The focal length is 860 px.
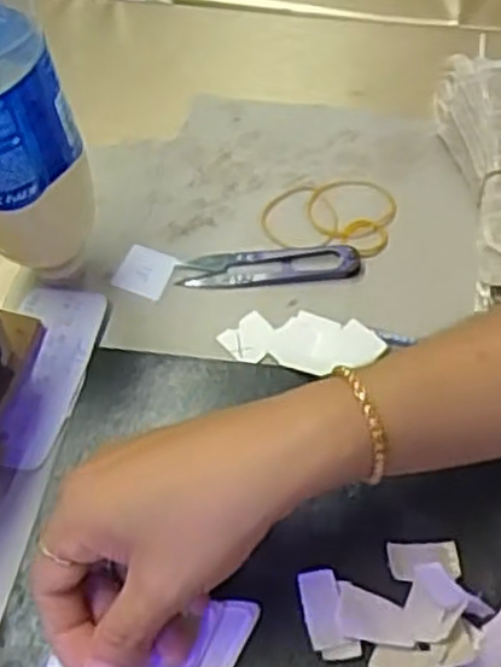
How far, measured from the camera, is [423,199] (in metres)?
0.500

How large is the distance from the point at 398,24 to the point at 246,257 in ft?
0.775

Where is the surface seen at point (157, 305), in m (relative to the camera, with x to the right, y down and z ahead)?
(-0.051, -0.016, 0.475)

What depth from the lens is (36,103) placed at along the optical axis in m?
0.358

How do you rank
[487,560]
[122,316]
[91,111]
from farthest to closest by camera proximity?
[91,111] → [122,316] → [487,560]

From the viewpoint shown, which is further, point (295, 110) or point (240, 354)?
point (295, 110)

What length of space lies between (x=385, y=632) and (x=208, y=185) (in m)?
0.277

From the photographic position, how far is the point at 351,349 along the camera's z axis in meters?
0.442

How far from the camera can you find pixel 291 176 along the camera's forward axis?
1.688 feet

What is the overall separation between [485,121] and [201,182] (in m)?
0.171

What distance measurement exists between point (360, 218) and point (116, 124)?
0.170 meters

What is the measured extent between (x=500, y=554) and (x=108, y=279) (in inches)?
10.00

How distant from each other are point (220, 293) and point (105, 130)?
0.143m

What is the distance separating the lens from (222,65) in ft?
1.871

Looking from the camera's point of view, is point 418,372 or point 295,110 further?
point 295,110

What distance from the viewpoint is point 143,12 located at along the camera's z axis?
61.3cm

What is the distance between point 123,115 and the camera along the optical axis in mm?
543

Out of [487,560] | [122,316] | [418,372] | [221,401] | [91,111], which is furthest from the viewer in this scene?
[91,111]

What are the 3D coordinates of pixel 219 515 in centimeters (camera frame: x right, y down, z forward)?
(-1.1, 6.2, 30.0)

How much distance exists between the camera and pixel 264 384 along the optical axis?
421 millimetres

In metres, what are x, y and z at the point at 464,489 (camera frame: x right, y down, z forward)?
(0.093, 0.067, 0.379)

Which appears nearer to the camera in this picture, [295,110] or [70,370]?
[70,370]

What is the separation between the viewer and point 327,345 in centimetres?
44.5
